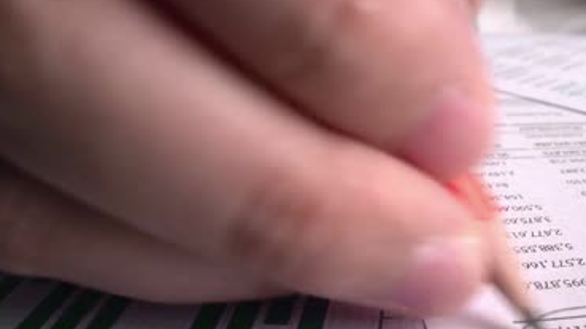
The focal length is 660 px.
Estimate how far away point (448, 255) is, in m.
0.093
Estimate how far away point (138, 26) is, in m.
0.080
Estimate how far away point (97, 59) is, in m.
0.078
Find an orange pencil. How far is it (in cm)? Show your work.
Location: (496, 243)
Edge pixels: (464, 175), (534, 325)
Size in pixels = sqrt((534 - 464)**2 + (325 - 175)**2) = 166 px
True size ~ 2.6 cm
Distance from the camera = focal length * true size / size in pixels = 660 * 2.6 / 166 = 10.3 cm
